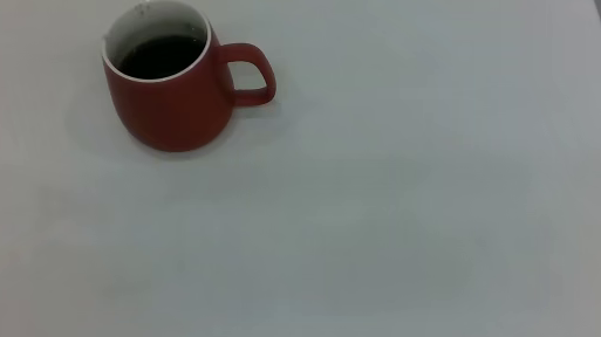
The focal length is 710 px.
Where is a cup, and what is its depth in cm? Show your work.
Location: (171, 101)
Edges: (136, 5), (222, 130)
Span in the image = √((222 - 136)² + (130 - 5)²) = 152 px
Physical span ≈ 11.6 cm
Distance = focal length · physical span / span in the image = 710 · 11.6 / 152 = 54.2 cm
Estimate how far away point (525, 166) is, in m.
0.569
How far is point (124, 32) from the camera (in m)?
0.554
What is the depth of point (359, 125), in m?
0.589
